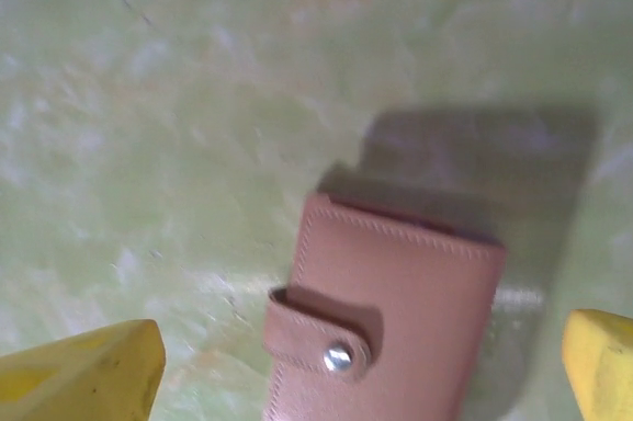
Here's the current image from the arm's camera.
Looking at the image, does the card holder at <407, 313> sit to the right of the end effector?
yes
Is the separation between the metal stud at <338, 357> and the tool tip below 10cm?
yes
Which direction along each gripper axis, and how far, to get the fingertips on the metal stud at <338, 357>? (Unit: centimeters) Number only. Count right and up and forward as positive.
(-0.7, -5.4, 4.2)
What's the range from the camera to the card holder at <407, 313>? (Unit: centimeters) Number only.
14.9
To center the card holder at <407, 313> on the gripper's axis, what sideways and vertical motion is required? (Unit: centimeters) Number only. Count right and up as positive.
(1.7, -3.6)
